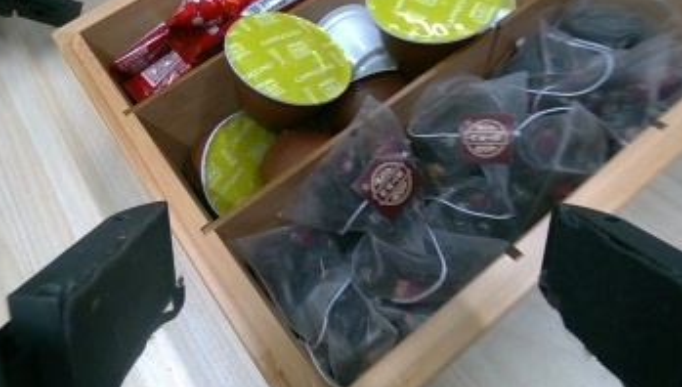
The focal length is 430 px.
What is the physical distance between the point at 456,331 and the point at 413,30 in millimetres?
111

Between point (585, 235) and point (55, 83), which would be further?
point (55, 83)

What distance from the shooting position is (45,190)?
248 millimetres

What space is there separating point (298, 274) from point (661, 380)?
11.6 cm

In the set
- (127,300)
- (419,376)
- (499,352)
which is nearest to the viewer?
(127,300)

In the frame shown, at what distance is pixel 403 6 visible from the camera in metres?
0.17

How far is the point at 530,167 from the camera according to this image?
0.526 ft

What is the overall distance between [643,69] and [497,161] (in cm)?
6.8

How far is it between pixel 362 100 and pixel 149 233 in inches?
4.92

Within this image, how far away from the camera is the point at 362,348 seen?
14.1cm

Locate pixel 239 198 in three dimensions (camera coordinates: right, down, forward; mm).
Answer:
(-46, 2, 189)

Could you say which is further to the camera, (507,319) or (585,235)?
(507,319)

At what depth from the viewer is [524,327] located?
7.44 inches

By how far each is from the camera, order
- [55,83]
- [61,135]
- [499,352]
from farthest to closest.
[55,83], [61,135], [499,352]

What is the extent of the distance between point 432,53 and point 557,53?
5.4cm

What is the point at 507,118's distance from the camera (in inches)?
6.63

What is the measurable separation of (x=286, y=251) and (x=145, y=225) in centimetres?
8.8

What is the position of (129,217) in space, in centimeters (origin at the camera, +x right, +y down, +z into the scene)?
(-4.2, 0.5, 8.3)

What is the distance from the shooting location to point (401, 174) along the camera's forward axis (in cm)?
15.1

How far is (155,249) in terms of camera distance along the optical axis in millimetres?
83

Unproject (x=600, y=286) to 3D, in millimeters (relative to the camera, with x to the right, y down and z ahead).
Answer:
(47, 17, 80)

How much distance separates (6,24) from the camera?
33.1cm

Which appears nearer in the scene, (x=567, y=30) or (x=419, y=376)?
(x=419, y=376)
